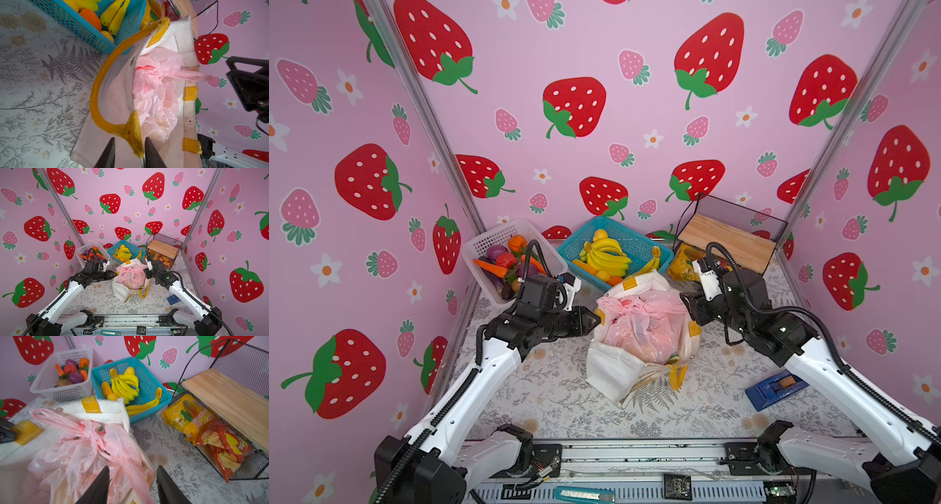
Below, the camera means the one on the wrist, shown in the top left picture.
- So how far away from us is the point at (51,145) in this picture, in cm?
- About 21.1 cm
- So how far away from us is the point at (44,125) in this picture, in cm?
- About 20.8 cm
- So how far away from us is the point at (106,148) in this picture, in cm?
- About 7.7 cm
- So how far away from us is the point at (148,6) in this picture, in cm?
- About 37.3 cm
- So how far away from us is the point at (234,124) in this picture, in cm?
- About 55.4 cm
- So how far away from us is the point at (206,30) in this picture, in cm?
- About 58.4 cm
